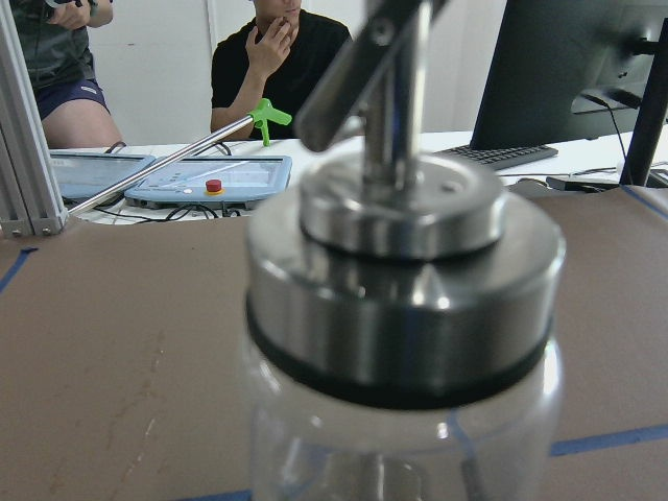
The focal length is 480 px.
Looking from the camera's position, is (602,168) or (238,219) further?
(602,168)

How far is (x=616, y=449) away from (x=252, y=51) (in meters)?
1.332

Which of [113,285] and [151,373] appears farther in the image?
[113,285]

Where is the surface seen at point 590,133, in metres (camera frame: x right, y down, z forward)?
(0.446, -0.203, 0.843)

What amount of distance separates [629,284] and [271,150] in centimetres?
87.1

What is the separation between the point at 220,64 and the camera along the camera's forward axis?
58.33 inches

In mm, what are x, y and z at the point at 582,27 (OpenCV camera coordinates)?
(365, -326, 709)

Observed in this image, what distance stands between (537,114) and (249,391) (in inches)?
25.63

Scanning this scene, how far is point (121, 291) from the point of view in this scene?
482 millimetres

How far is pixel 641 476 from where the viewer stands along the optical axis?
1.002 ft

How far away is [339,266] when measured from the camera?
0.261 metres

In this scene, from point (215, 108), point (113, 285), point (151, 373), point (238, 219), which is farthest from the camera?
point (215, 108)

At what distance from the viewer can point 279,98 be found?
4.928 ft

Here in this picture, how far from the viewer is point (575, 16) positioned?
69.3 cm

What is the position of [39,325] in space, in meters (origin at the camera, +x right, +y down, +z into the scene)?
(-0.267, 0.069, 0.435)

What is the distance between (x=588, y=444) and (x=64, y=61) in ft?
5.294

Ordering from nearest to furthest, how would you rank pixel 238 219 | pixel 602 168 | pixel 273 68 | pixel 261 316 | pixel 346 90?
pixel 346 90 → pixel 261 316 → pixel 238 219 → pixel 602 168 → pixel 273 68

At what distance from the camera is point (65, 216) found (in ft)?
1.914

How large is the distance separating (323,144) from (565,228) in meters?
0.471

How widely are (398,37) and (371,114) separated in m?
0.040

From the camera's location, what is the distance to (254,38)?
1.406 metres

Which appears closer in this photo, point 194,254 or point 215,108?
point 194,254

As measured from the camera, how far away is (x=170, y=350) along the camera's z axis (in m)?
0.407
